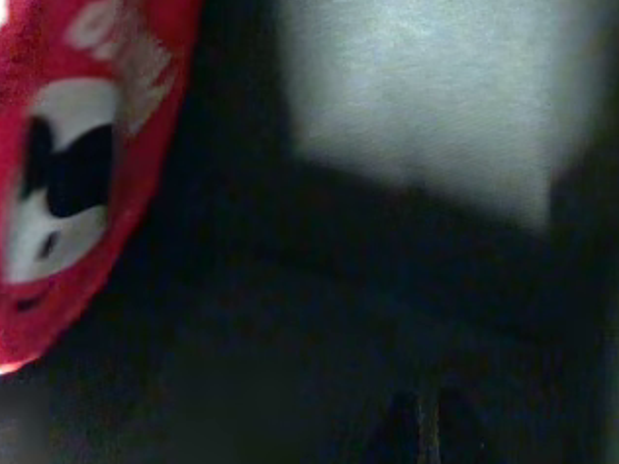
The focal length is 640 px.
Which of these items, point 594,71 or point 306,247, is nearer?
point 594,71

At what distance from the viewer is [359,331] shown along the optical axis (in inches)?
5.07

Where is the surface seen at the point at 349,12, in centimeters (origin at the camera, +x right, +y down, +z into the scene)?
(0.7, -3.8, 11.0)

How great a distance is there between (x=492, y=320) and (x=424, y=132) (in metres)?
0.045

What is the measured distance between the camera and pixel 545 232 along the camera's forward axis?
12.2 centimetres

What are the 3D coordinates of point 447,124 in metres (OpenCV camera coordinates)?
(0.026, -0.020, 0.117)

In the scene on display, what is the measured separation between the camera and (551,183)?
0.384 ft

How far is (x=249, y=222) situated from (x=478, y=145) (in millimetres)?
50

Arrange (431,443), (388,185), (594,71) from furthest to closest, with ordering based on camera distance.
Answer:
(388,185), (594,71), (431,443)

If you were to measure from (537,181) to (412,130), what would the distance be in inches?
1.04

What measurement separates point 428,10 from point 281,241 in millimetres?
57

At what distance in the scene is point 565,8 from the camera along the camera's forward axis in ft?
0.333

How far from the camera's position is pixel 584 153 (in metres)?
0.113

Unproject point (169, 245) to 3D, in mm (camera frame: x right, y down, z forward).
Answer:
(-28, 3, 137)

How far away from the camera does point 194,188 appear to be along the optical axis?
0.135 m

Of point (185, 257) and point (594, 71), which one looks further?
point (185, 257)

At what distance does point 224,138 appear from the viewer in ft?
0.419

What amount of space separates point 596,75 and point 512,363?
0.198 feet

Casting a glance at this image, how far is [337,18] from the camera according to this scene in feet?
0.364

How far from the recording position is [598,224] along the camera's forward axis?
0.385 ft

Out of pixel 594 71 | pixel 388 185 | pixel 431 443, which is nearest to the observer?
pixel 431 443
